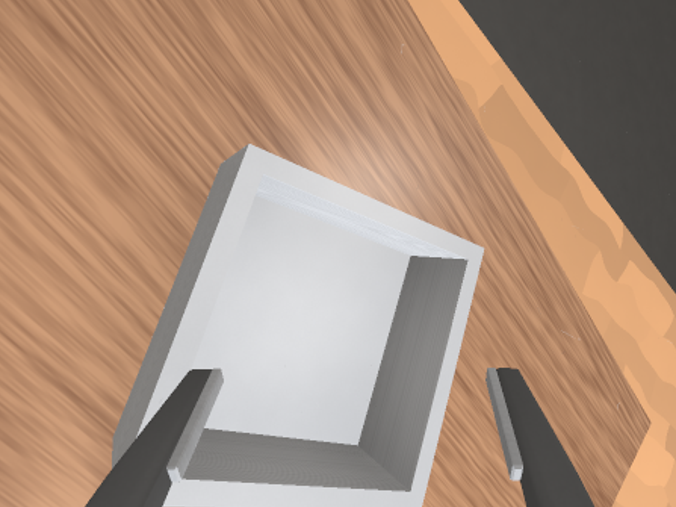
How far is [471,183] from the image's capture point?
0.803ft

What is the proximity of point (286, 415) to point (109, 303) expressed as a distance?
0.085m

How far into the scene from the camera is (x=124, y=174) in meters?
0.174

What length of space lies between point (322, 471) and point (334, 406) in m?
0.038

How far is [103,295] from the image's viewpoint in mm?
173

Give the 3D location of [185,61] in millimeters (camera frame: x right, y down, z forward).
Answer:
(-61, -78, 180)

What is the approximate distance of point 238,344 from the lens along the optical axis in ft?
0.626

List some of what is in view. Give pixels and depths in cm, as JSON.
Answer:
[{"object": "tray", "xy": [309, 344], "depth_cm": 20.4}]

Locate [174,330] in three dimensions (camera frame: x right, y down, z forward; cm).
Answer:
(-4.8, 2.3, 14.3)

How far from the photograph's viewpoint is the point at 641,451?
325mm

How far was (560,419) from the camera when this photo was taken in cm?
28.3

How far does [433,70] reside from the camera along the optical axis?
0.231m

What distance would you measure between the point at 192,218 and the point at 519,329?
7.81 inches

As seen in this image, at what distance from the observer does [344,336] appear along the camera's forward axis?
0.692ft
